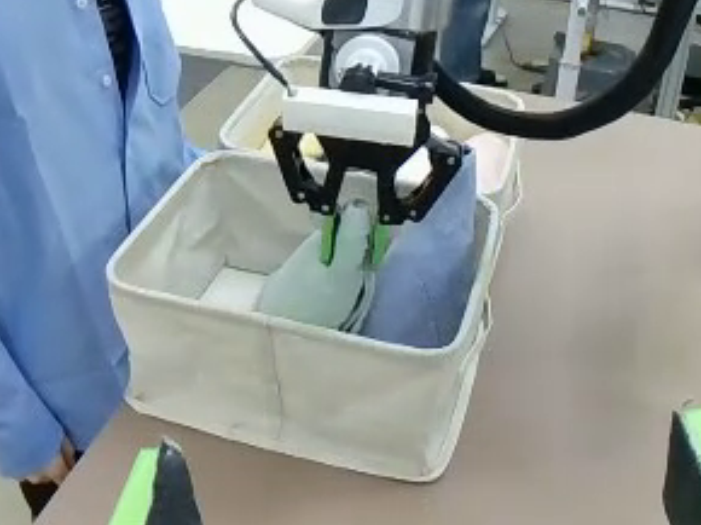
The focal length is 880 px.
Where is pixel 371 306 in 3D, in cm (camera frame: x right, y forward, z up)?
(1.6, 67.3, -3.4)

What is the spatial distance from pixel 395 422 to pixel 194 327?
0.166m

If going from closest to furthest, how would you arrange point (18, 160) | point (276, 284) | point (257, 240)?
point (276, 284) → point (18, 160) → point (257, 240)

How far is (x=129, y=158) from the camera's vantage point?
2.810 feet

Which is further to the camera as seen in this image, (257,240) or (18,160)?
(257,240)

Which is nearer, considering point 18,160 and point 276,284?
point 276,284

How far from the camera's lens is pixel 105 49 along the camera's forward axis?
2.611ft

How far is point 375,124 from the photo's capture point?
481 millimetres

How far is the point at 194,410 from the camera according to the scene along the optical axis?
711 mm

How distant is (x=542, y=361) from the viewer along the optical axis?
0.803 meters

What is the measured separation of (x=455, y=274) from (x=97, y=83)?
38.3 cm

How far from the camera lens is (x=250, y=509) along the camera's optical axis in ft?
2.158

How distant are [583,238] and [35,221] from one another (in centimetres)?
58.7

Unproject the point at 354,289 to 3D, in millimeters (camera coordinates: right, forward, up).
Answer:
(3, 637, -20)

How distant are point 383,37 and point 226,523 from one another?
1.236 feet

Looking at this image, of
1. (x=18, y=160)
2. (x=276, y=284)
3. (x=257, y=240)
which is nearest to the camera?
(x=276, y=284)

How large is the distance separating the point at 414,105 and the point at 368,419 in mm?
274

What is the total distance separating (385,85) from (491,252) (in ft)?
0.813

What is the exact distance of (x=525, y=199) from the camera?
3.364ft

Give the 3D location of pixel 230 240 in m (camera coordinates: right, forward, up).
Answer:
(-0.119, 0.870, 0.021)

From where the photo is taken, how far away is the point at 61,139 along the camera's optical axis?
777mm

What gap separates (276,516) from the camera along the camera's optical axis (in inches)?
25.74
